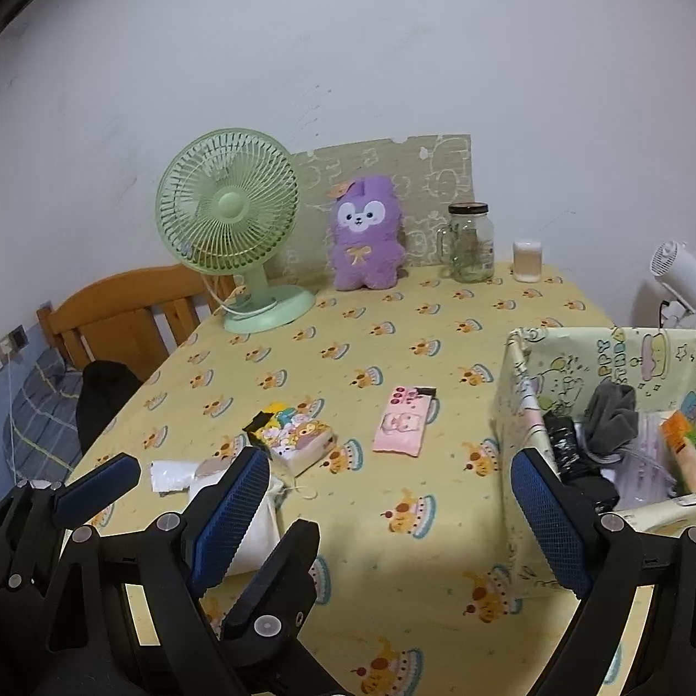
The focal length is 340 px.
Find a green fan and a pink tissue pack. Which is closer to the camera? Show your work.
Green fan: at (228, 193), depth ≈ 37.2 cm
Pink tissue pack: at (402, 427), depth ≈ 29.0 cm
Depths: 29.0 < 37.2
Answer: pink tissue pack
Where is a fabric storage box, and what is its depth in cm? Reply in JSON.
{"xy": [555, 369], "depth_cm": 23.1}
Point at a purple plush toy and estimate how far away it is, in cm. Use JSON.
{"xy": [365, 221], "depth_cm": 57.2}
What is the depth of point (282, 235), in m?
0.470
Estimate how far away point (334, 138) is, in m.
0.565
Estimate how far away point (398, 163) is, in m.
0.590
